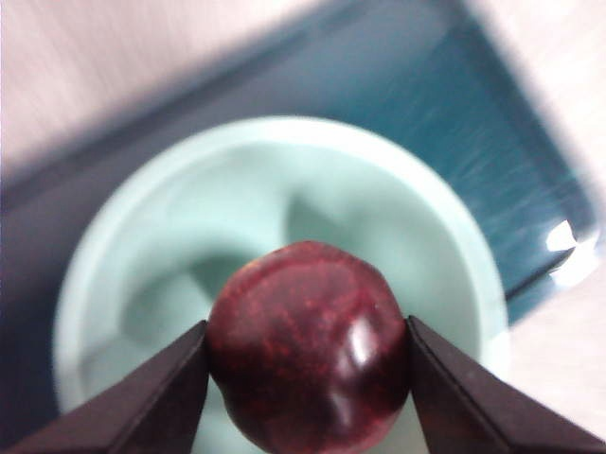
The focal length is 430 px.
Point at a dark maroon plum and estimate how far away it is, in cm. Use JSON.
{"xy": [310, 347], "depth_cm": 10.3}
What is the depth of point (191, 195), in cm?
14.7
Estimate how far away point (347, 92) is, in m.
0.189
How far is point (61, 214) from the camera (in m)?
0.166
